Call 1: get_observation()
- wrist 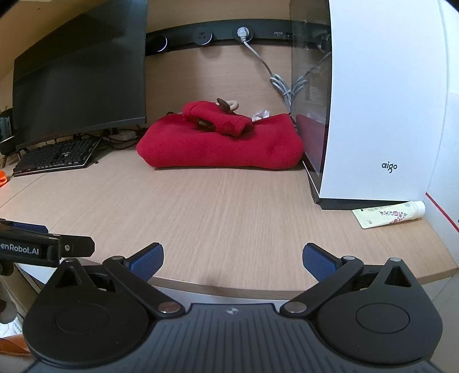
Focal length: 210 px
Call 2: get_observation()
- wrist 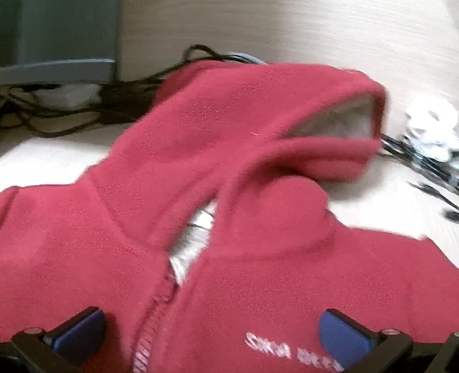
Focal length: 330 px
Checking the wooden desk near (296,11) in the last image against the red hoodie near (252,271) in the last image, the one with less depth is the red hoodie.
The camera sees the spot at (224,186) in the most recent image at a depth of 0.18 m.
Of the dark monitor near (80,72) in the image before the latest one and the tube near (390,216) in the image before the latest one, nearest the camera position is the tube.
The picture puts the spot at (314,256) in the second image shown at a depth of 0.16 m.
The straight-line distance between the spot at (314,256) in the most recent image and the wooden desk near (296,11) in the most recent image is 0.29 m.
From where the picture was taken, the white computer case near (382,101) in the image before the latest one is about 0.20 m away.
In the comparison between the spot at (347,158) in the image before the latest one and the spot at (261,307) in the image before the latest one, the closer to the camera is the spot at (261,307) in the image before the latest one.
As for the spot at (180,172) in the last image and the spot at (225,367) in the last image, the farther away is the spot at (180,172) in the last image.
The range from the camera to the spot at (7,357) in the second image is 0.07 m.
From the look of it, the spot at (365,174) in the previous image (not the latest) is 0.25 m from the camera.
